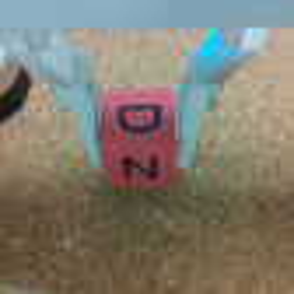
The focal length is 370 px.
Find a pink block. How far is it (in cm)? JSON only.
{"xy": [138, 141], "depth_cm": 16.9}
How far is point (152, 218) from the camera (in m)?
0.192
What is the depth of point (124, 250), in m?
0.184
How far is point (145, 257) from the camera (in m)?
0.181
